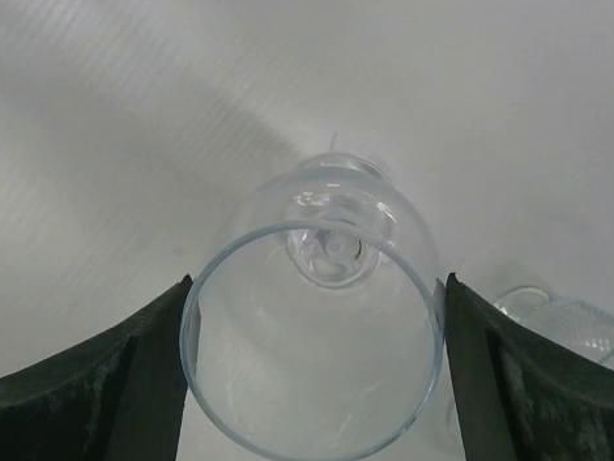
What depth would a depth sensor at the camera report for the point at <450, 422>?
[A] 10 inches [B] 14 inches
[B]
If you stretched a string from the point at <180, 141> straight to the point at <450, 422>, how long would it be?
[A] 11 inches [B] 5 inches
[A]
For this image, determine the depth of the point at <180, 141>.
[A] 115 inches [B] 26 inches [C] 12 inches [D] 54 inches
[C]
